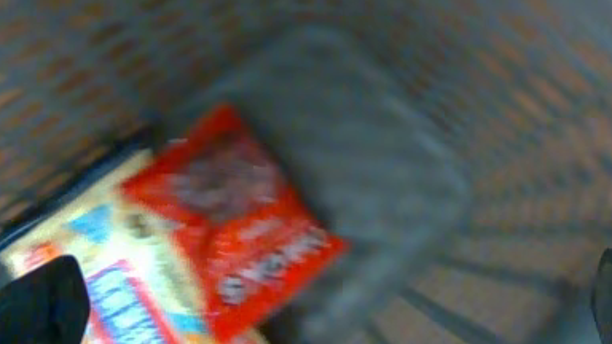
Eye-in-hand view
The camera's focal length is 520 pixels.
Q: If the image were rotated by four quarter turns, would the snack bag seen at 212,187 sit on the right or left?
A: left
Q: Which border of the frame, left or right, lies nearest the basket seen at 507,43?
A: right
